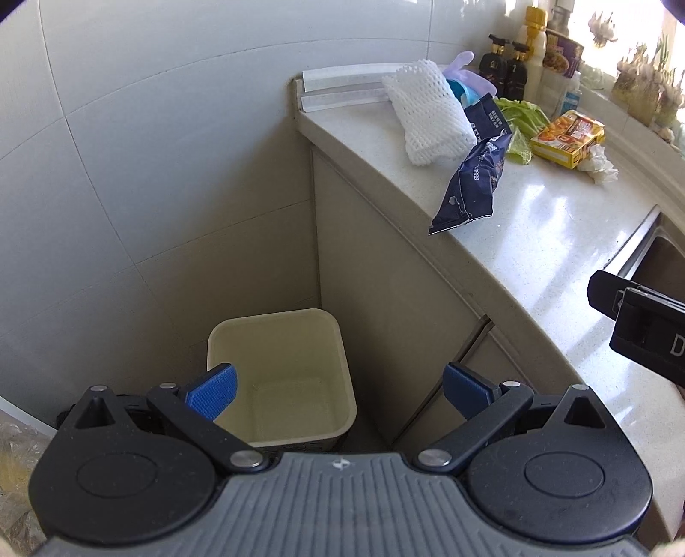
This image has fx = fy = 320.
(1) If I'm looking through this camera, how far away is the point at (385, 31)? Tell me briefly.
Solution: The camera is 36.4 cm from the point at (385, 31).
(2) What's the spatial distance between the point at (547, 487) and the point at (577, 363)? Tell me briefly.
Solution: 18.4 cm
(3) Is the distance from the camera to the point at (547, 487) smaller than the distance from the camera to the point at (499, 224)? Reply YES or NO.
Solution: YES
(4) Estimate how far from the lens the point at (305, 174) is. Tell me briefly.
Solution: The point at (305, 174) sits about 50.3 cm away.
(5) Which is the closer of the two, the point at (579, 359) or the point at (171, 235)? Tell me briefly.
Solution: Going with the point at (579, 359).
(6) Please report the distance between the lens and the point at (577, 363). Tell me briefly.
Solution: Its depth is about 17.3 cm.
